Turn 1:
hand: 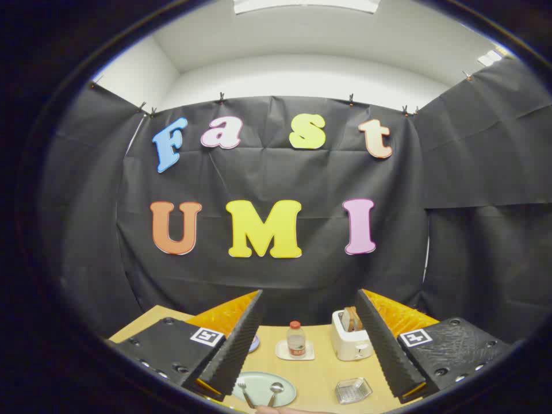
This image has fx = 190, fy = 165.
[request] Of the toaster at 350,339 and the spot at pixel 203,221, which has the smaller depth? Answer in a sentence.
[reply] It looks like the toaster at 350,339 is nearer.
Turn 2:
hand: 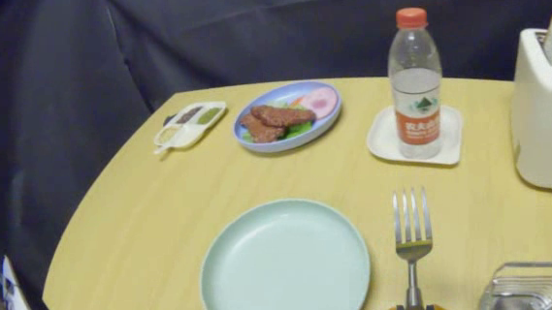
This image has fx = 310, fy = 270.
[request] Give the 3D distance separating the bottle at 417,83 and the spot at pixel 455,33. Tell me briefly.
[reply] approx 40.3 centimetres
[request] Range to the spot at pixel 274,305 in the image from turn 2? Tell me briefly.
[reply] 31.5 centimetres or so.
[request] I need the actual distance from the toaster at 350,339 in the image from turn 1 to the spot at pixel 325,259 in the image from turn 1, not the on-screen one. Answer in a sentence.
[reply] I get 47.6 centimetres.
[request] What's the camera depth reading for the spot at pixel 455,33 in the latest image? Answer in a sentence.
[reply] Its depth is about 57.3 centimetres.
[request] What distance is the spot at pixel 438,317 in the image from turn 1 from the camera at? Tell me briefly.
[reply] Roughly 47.9 centimetres.
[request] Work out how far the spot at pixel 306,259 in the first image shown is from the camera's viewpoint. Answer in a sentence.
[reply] I'd estimate 83.4 centimetres.
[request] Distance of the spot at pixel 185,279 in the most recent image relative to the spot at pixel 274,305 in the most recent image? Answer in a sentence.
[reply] It's about 15.7 centimetres.
